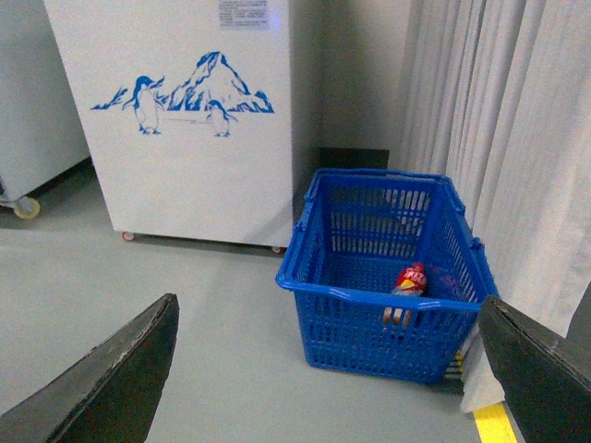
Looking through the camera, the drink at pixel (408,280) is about 79 centimetres away.
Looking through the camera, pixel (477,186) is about 67 centimetres away.
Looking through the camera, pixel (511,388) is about 9 centimetres away.
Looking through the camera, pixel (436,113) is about 89 centimetres away.
